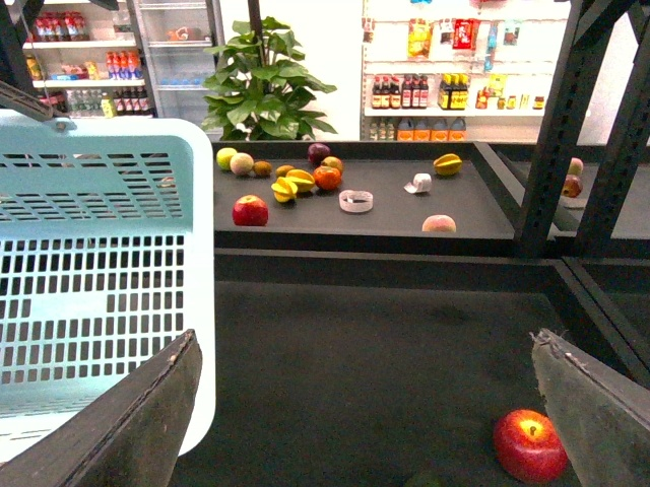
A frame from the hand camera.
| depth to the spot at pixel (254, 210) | 106 centimeters |
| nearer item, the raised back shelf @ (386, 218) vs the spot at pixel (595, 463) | The spot at pixel (595, 463) |
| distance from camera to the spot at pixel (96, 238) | 49 centimeters |
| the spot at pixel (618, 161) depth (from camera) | 73 centimeters |
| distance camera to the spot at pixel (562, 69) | 65 centimeters |
